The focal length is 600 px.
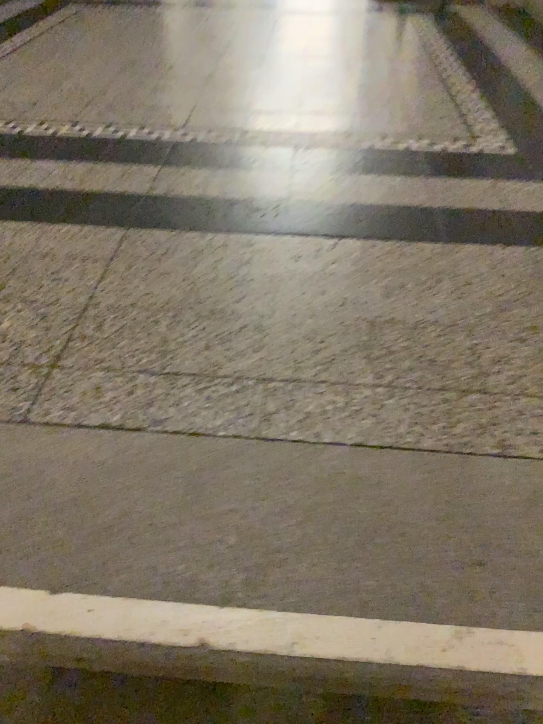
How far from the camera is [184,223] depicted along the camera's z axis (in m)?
1.60

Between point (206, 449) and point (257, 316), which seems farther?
point (257, 316)

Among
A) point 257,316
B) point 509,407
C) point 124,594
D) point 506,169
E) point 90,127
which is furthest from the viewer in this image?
point 90,127

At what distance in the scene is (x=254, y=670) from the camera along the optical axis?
0.75 m

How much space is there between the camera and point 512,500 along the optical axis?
904 mm

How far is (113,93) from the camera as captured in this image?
252 centimetres

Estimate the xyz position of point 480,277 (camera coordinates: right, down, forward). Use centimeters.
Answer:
(49, -18, 141)

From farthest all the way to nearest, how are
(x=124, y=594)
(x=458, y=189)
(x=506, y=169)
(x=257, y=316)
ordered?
1. (x=506, y=169)
2. (x=458, y=189)
3. (x=257, y=316)
4. (x=124, y=594)

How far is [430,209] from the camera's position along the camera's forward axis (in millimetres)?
1669

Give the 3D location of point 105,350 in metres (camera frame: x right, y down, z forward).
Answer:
(-0.32, -0.01, 1.17)

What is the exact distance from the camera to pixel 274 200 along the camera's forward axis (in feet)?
5.56

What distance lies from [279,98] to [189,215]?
1095 mm

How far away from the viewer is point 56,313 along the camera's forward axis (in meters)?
1.28

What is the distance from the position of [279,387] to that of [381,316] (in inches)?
12.5

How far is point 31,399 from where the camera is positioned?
1079mm

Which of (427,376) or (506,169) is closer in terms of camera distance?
(427,376)

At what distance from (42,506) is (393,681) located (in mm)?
536

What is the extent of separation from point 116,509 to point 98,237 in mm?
860

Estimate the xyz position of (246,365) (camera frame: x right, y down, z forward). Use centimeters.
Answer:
(-5, 2, 114)

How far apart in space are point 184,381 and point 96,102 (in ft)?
5.89

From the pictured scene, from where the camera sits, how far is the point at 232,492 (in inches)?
35.7

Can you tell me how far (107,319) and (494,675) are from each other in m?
0.93

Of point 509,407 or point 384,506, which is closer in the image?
point 384,506
